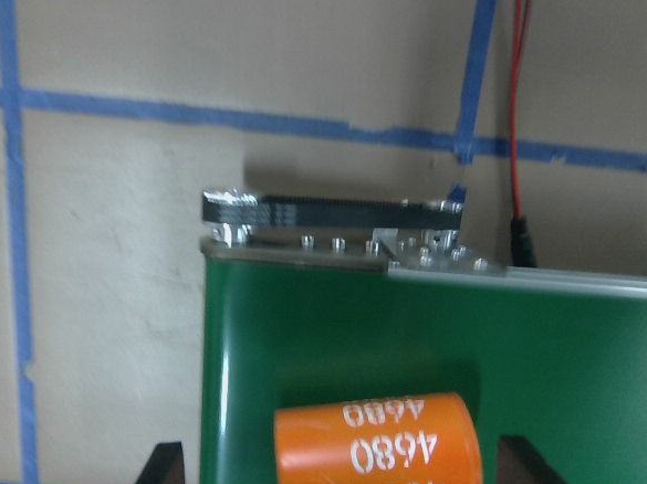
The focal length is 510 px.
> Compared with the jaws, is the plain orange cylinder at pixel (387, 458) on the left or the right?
Right, that's it.
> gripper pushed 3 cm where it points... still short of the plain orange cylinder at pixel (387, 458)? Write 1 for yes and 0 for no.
1
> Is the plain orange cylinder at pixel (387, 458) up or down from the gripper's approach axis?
Shift down.
